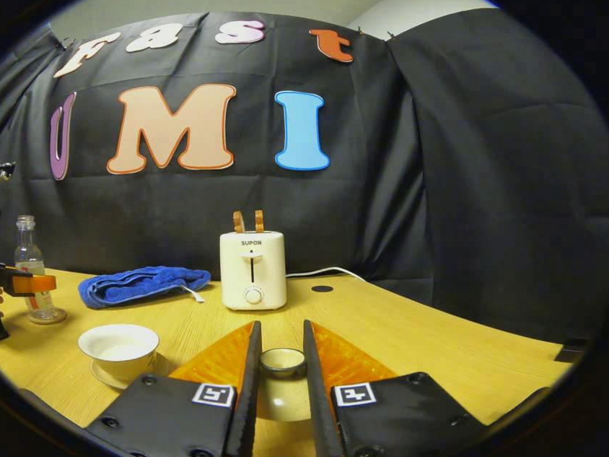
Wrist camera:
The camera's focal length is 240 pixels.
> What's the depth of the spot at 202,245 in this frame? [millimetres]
624 mm
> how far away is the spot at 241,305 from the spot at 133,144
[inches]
23.3 in
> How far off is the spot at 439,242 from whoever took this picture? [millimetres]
665 mm
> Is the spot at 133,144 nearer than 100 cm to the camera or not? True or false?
true
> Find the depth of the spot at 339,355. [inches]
4.0 in
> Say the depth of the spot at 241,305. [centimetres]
42.9 cm
